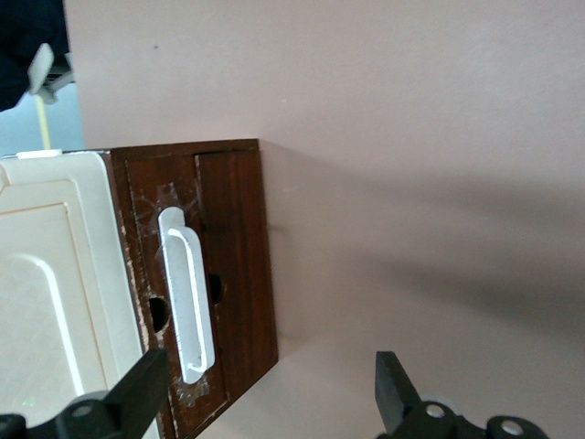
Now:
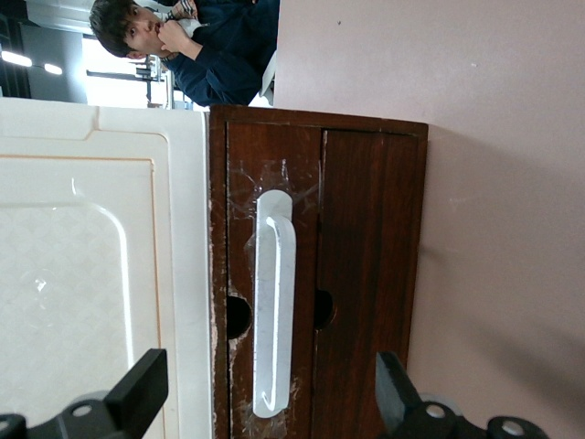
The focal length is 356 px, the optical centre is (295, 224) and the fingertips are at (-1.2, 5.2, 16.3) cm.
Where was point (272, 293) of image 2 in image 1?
[186, 285]
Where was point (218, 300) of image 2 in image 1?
[142, 304]
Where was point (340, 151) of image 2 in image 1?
[208, 169]
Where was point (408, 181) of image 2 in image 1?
[253, 181]
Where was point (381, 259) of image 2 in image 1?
[247, 240]
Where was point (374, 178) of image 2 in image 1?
[233, 184]
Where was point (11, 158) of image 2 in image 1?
out of view
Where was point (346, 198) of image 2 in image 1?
[218, 202]
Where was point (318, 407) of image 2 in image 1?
[226, 361]
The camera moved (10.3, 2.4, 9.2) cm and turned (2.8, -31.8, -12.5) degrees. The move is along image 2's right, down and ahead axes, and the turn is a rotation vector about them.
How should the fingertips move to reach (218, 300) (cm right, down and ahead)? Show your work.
Same point in image 1: (142, 304)
Lens distortion: small
Corrected for the turn = (142, 304) rotated by (-2.8, 31.8, 12.5) degrees = (332, 304)
Shift in x = 332 - 218 = 114 px
Pixels from centre = 332 - 295 = 37 px
Depth = (focal length * move right - pixels from centre * move ahead) / shift = (356 * 10.3 - 37 * 9.2) / 114 = (3666.8 - 340.4) / 114 = 3326.4 / 114 = 29.2 cm
Right of the camera = (x - centre x) * depth / focal length = (218 - 295) * 29.2 / 356 = -6.3 cm
Down from the camera = (y - centre y) * depth / focal length = (300 - 224) * 29.2 / 356 = 6.2 cm
From the fingertips = (right, down, depth) - fingertips = (-6.3, 6.2, 29.2) - (-1.2, 5.2, 16.3) = (-5.1, 1.0, 12.9) cm
Is that point where the fingertips would close? no
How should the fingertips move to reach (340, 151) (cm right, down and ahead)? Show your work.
Same point in image 1: (208, 169)
Lens distortion: small
Corrected for the turn = (208, 169) rotated by (-2.8, 31.8, 12.5) degrees = (422, 190)
Shift in x = 422 - 340 = 82 px
Pixels from centre = 422 - 295 = 127 px
Depth = (focal length * move right - pixels from centre * move ahead) / shift = (356 * 10.3 - 127 * 9.2) / 82 = (3666.8 - 1168.4) / 82 = 2498.4 / 82 = 30.5 cm
Right of the camera = (x - centre x) * depth / focal length = (340 - 295) * 30.5 / 356 = 3.9 cm
Down from the camera = (y - centre y) * depth / focal length = (151 - 224) * 30.5 / 356 = -6.3 cm
From the fingertips = (right, down, depth) - fingertips = (3.9, -6.3, 30.5) - (-1.2, 5.2, 16.3) = (5.1, -11.5, 14.2) cm
Is that point where the fingertips would close? no
